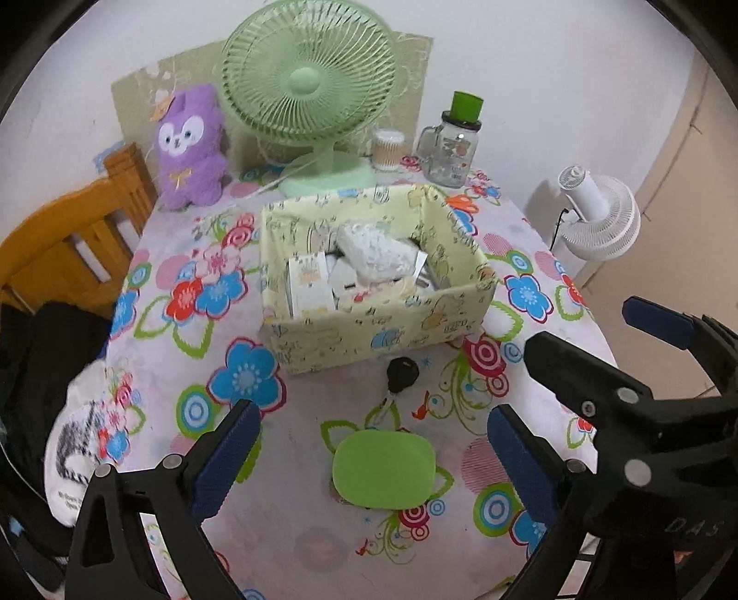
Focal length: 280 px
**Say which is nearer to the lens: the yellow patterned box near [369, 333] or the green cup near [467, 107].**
the yellow patterned box

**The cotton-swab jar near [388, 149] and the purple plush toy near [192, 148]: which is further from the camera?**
the cotton-swab jar

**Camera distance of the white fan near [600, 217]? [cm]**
approx. 54.7 centimetres

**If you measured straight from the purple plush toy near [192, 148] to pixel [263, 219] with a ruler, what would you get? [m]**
approx. 0.264 metres

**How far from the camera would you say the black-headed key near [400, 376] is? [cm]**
approx. 27.7 centimetres

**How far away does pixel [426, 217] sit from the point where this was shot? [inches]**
approx. 12.5 inches

